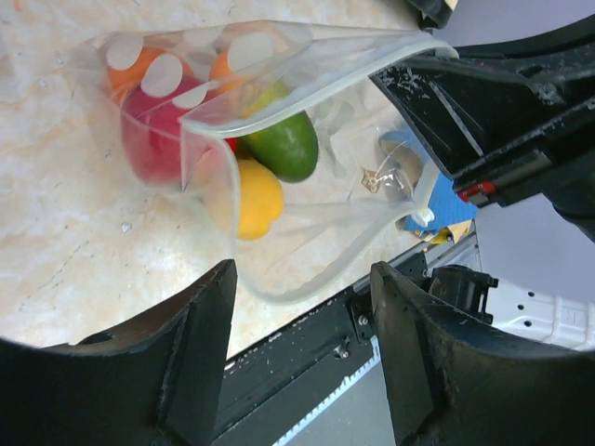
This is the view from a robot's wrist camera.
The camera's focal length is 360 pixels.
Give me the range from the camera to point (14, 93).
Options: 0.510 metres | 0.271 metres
0.271 metres
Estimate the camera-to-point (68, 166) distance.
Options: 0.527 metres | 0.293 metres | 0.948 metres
0.293 metres
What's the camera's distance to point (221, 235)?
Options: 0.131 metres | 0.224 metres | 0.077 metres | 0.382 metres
0.382 metres
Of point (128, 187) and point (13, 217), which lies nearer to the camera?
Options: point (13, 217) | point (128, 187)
point (13, 217)
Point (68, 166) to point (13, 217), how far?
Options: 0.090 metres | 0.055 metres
0.055 metres
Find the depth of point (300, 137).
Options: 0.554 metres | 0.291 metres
0.291 metres
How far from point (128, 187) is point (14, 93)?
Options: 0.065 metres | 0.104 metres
0.104 metres
